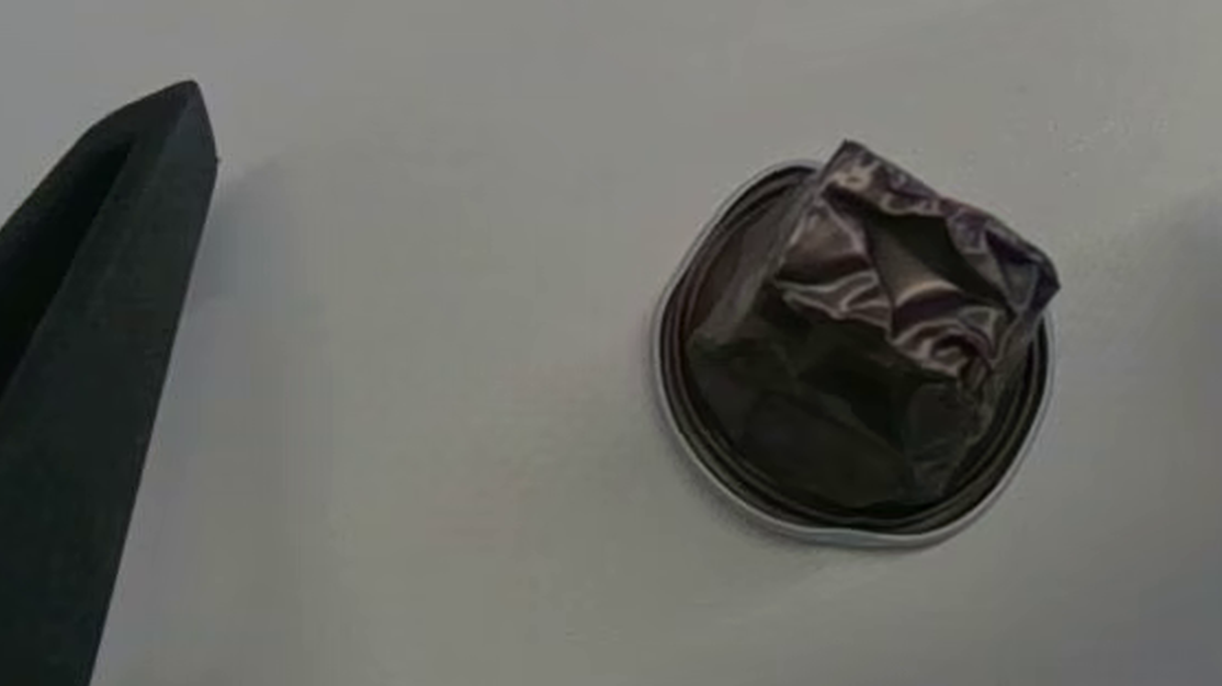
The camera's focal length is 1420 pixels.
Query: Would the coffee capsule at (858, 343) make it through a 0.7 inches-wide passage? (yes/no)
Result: no
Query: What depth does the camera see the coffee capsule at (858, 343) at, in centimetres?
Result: roughly 10.6 centimetres
